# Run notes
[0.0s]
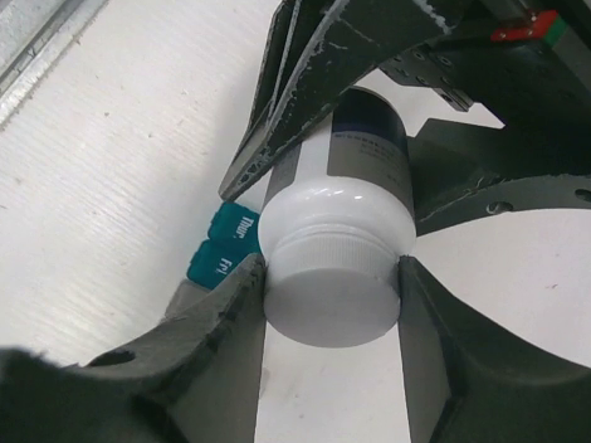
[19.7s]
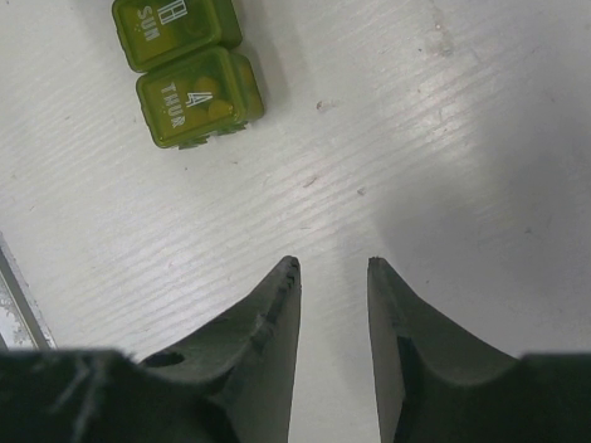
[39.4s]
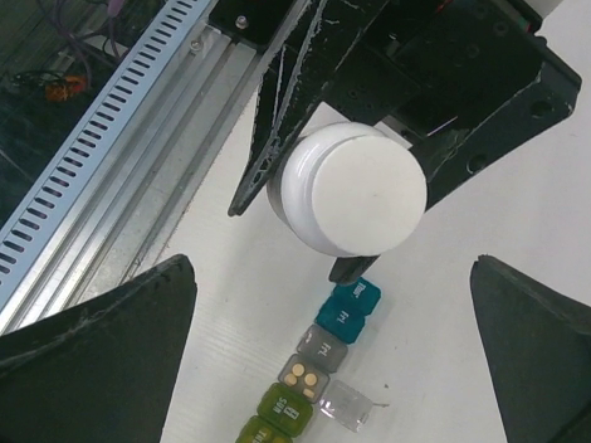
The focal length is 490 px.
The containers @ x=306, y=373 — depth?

Approximately 41.1 cm.

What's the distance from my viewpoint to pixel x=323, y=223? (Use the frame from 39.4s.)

Approximately 15.4 cm.

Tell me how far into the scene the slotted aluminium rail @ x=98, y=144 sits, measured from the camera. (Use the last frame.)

Approximately 47.2 cm.

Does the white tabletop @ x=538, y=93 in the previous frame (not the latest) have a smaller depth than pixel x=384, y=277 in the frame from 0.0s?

No.

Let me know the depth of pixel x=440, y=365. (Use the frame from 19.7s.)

Approximately 7.0 cm.

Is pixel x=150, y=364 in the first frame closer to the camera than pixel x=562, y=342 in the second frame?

Yes.

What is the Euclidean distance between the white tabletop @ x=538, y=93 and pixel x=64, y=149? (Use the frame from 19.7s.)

Approximately 20.8 cm.

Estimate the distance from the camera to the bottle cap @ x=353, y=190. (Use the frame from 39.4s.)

Approximately 15.4 cm.

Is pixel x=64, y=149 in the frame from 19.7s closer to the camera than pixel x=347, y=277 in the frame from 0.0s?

No.

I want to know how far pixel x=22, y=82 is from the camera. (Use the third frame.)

Approximately 48.1 cm.

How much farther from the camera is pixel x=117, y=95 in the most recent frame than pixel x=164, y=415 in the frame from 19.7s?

44.4 cm.

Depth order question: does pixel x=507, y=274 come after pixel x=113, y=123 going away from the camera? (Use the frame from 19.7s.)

No.

